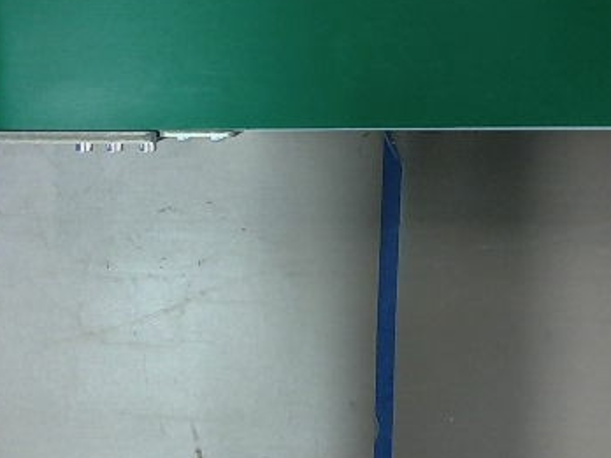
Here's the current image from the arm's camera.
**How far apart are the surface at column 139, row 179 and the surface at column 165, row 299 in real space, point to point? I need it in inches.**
2.6 in

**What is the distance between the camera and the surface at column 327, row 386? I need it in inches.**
17.7 in

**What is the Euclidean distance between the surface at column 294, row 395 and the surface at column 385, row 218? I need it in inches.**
4.3 in

